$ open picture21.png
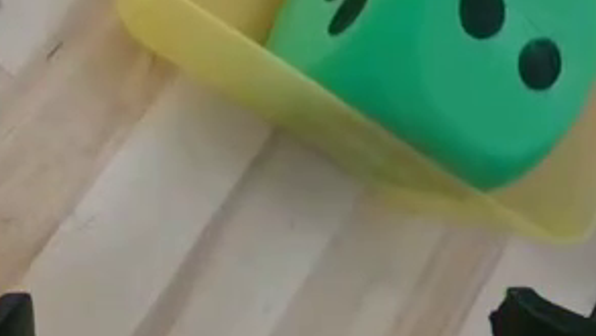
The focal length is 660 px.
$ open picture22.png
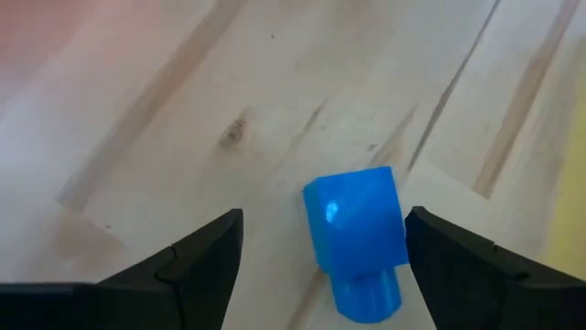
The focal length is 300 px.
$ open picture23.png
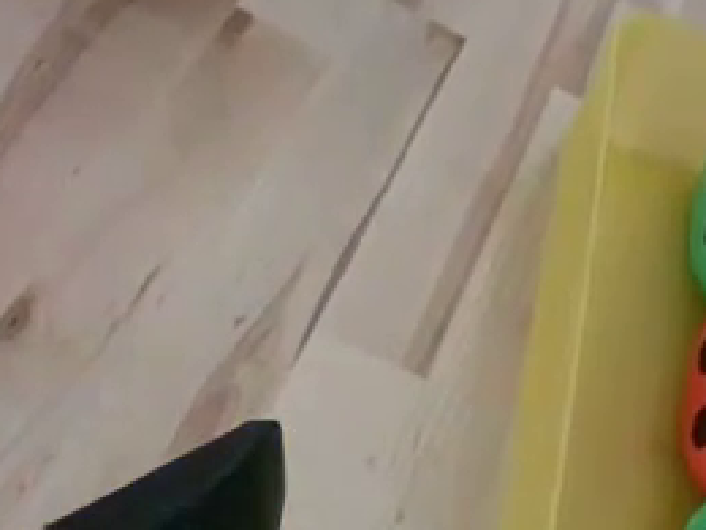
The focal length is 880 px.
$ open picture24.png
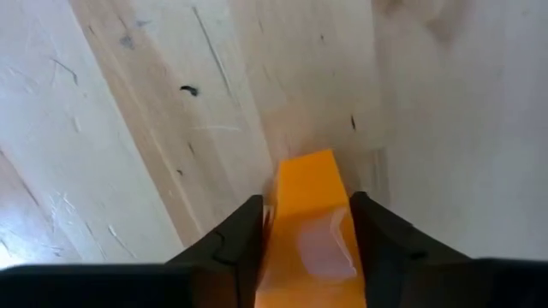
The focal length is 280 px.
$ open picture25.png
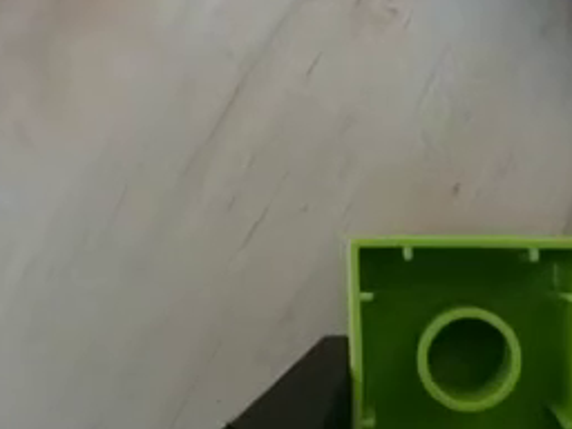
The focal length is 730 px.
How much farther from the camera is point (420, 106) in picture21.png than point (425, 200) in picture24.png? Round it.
8 cm
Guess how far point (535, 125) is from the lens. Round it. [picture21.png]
21 cm
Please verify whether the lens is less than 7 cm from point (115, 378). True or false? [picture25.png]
false
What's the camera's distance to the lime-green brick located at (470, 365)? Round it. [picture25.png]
9 cm
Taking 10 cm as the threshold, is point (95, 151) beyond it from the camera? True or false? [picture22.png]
true
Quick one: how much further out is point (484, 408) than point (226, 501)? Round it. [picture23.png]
22 cm
